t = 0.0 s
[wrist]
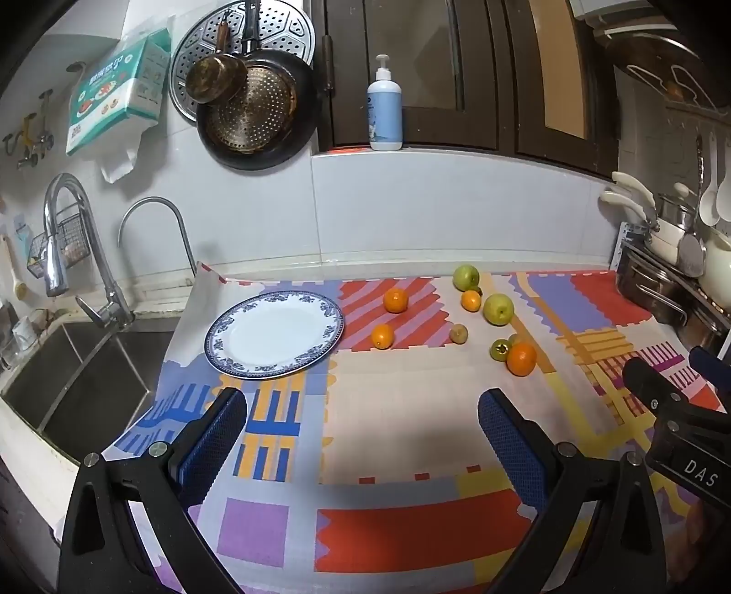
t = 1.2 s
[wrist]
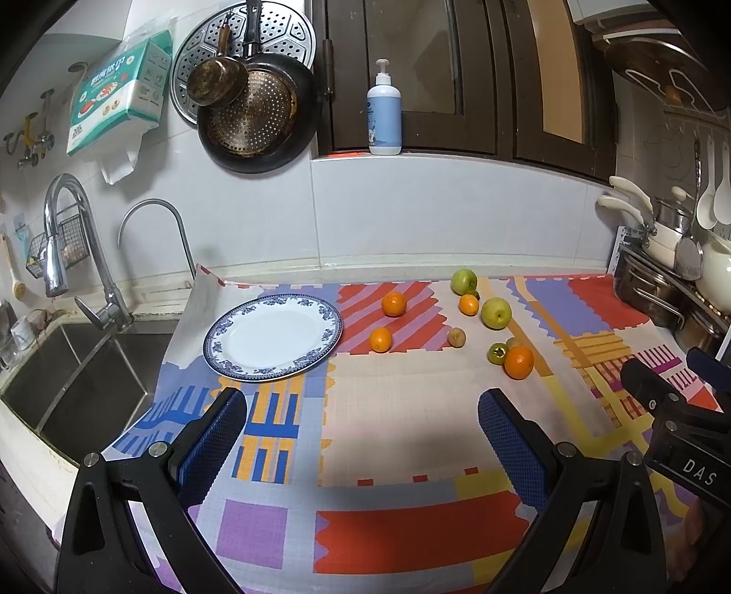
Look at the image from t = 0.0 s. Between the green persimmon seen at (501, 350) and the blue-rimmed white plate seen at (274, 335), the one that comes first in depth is the green persimmon.
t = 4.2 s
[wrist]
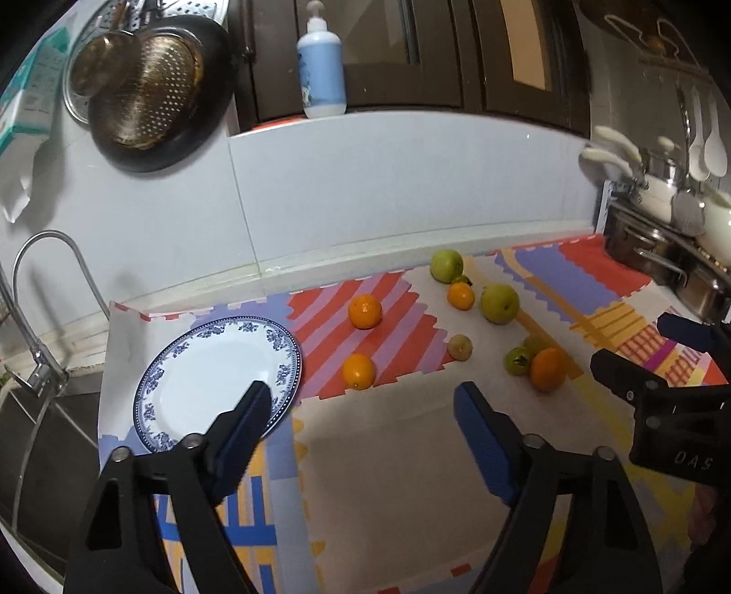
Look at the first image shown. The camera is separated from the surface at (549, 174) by forty-two centimetres.
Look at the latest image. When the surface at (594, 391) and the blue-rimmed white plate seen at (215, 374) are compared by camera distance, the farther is the blue-rimmed white plate seen at (215, 374).
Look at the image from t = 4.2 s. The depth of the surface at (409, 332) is thirty-three centimetres.
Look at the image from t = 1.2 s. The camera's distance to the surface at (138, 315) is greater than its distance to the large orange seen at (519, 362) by twenty-one centimetres.
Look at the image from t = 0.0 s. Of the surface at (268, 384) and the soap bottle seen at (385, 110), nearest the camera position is the surface at (268, 384).
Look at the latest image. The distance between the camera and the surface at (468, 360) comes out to twenty-eight centimetres.
